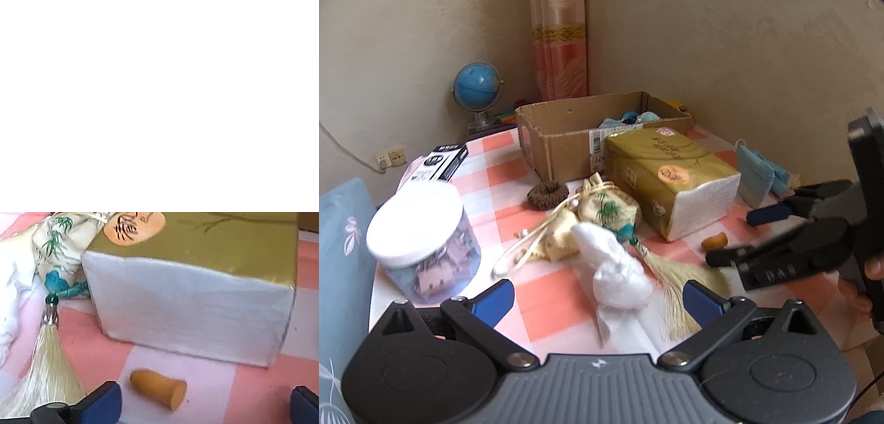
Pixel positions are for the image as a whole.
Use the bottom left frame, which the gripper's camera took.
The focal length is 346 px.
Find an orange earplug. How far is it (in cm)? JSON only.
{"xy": [158, 388], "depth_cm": 15.3}
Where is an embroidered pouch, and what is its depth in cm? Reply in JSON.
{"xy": [62, 238], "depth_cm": 18.9}
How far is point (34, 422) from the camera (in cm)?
8.0
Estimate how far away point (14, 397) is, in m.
0.153
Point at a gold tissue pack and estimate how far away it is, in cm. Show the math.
Position in the image: (205, 252)
Edges: (98, 235), (297, 269)
Size in the image = √((297 − 98)² + (269 − 235)²) = 202 px
Real size ≈ 9.0 cm
Distance from the camera = focal length × real size ÷ size in the image = 346 × 9.0 ÷ 202 = 15.4 cm
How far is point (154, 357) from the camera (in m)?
0.177
